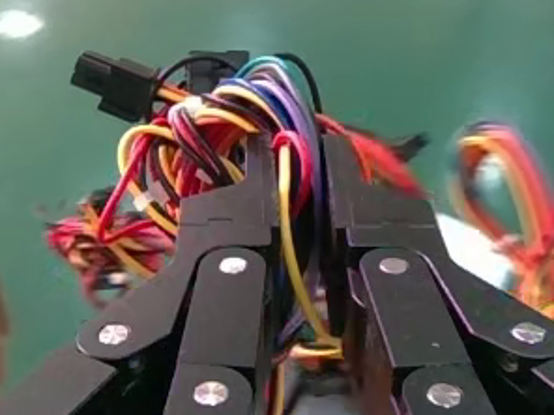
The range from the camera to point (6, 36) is 93.0 inches.
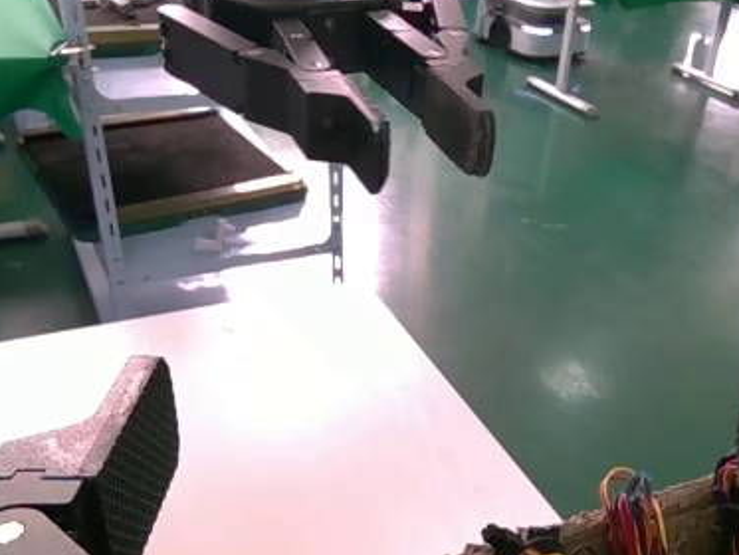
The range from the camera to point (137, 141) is 81.8 inches.
